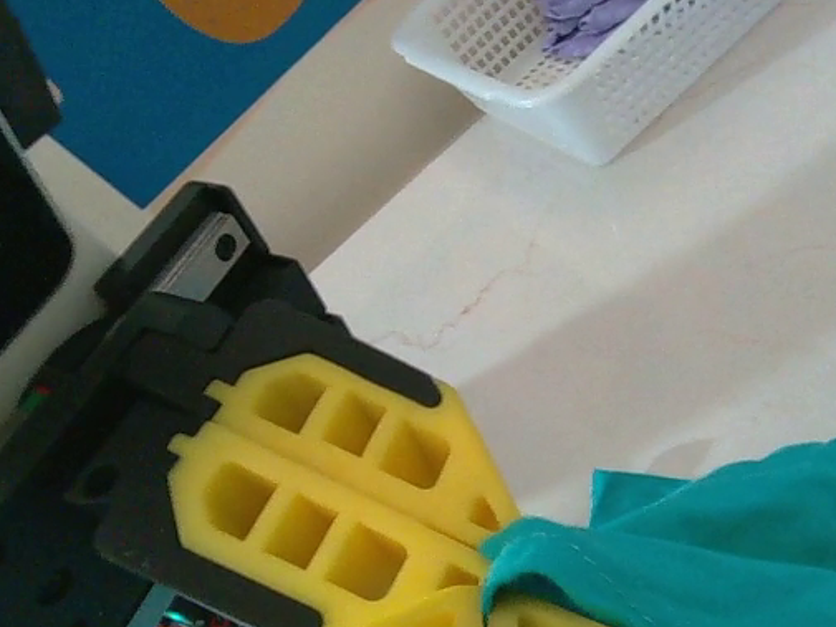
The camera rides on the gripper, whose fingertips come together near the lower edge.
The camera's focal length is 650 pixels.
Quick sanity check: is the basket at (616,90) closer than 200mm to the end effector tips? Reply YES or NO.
NO.
